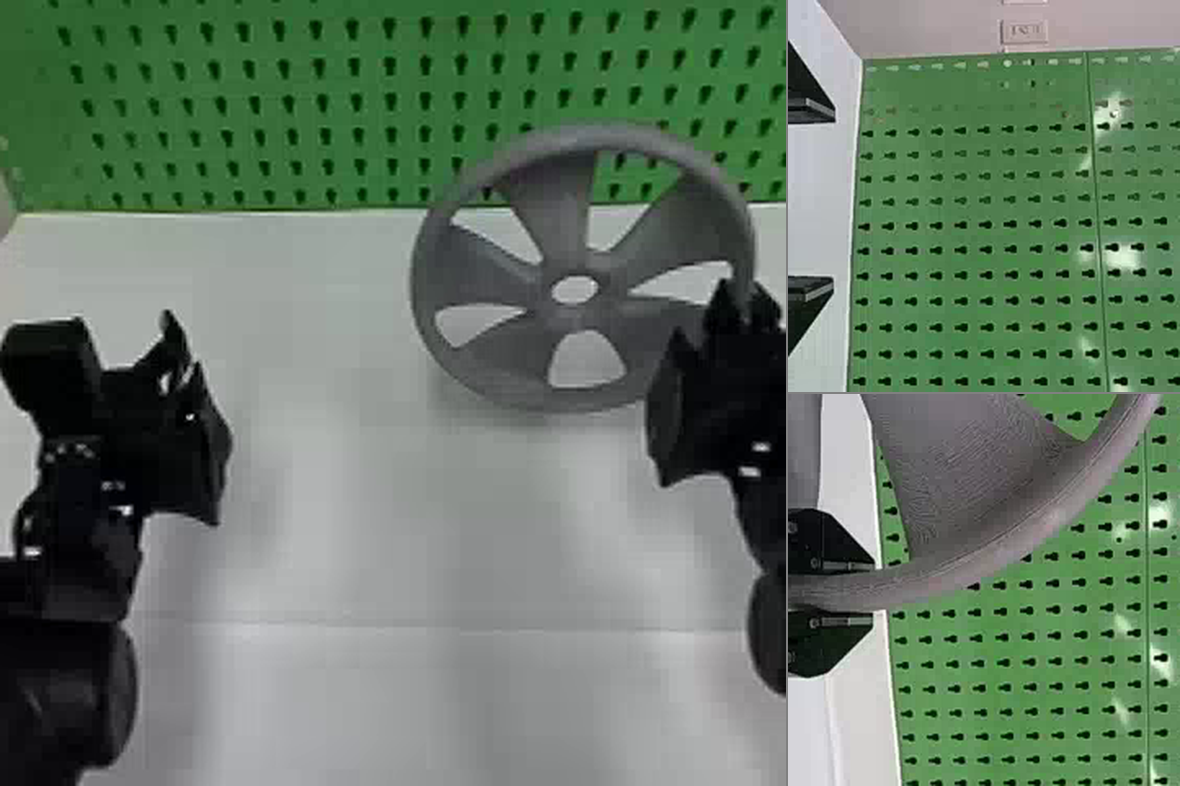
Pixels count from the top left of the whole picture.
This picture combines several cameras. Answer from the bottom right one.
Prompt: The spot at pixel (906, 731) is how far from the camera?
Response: ~71.8 cm

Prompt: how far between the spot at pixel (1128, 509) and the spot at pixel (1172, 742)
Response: ~45.4 cm

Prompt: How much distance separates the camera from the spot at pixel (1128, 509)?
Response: ~62.1 cm

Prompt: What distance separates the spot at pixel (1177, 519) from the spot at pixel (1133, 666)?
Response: ~28.4 cm

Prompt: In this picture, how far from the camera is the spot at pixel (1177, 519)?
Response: ~61.0 cm

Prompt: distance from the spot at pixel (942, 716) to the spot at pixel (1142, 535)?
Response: ~51.9 cm

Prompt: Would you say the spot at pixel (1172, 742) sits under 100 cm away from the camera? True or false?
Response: true

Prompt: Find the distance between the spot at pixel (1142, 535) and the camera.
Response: ~62.1 cm

